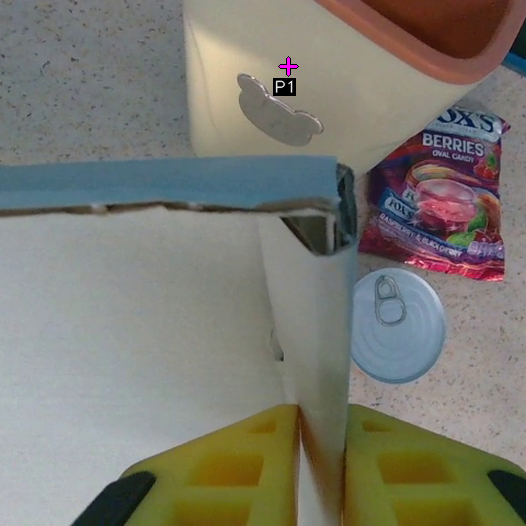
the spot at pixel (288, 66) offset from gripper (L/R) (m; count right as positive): -0.011
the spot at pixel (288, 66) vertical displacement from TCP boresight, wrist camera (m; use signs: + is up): +0.069
